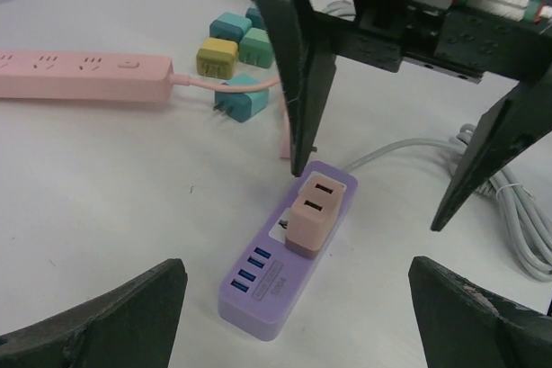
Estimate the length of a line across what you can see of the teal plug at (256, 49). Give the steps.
True span ~ 4.8 cm
Edges: (256, 28), (256, 65)
Span in pixels = 65 - 28 = 37 px
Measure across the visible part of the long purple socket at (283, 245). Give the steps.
True span ~ 5.0 cm
Edges: (259, 231), (316, 264)
Span in pixels = sqrt((316 - 259)**2 + (264 - 231)**2) = 66 px
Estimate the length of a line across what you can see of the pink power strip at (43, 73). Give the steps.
True span ~ 4.6 cm
Edges: (43, 98), (44, 51)
Span in pixels = sqrt((44 - 43)**2 + (98 - 51)**2) = 47 px
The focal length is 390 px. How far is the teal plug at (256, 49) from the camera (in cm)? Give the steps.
Distance from the camera = focal length * true span / span in pixels = 390 * 4.8 / 37 = 50.6 cm
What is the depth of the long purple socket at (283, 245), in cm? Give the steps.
Distance from the camera = focal length * true span / span in pixels = 390 * 5.0 / 66 = 29.5 cm
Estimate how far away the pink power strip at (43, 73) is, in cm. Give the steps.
Distance from the camera = focal length * true span / span in pixels = 390 * 4.6 / 47 = 38.2 cm
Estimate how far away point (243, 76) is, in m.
0.421
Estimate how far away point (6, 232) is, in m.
0.295
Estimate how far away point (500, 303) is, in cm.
9.8
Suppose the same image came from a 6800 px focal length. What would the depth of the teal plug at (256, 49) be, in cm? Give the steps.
Distance from the camera = focal length * true span / span in pixels = 6800 * 4.8 / 37 = 882.2 cm
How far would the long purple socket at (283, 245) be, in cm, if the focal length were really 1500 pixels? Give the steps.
Distance from the camera = focal length * true span / span in pixels = 1500 * 5.0 / 66 = 113.6 cm
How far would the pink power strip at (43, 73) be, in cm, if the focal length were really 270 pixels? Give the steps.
Distance from the camera = focal length * true span / span in pixels = 270 * 4.6 / 47 = 26.4 cm
